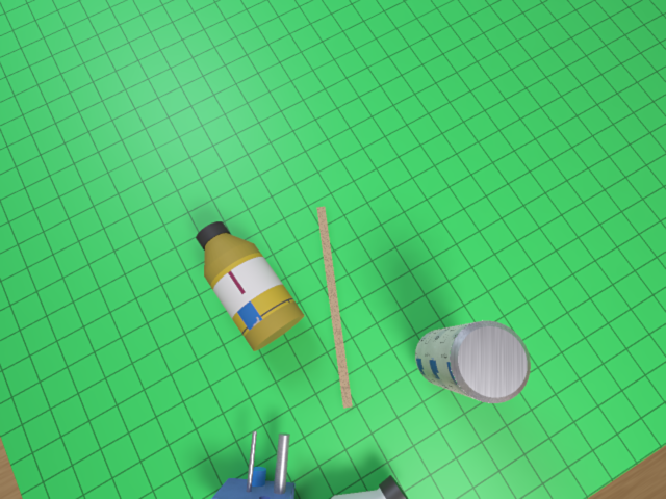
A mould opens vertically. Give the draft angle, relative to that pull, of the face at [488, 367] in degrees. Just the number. 90
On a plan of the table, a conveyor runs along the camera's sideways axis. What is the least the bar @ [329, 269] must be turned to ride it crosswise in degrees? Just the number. 6
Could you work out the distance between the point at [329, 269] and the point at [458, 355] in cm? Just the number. 18
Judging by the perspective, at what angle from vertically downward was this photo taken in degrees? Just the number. 13
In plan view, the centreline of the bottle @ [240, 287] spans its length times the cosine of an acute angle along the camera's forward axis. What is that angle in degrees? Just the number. 34
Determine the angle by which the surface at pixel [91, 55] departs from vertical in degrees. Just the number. 90
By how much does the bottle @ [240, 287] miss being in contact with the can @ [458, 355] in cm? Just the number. 11
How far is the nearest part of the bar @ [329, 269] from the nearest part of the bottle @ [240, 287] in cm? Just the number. 3
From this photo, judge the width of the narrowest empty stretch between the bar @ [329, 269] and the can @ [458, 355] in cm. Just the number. 7
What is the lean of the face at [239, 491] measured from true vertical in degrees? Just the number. 0
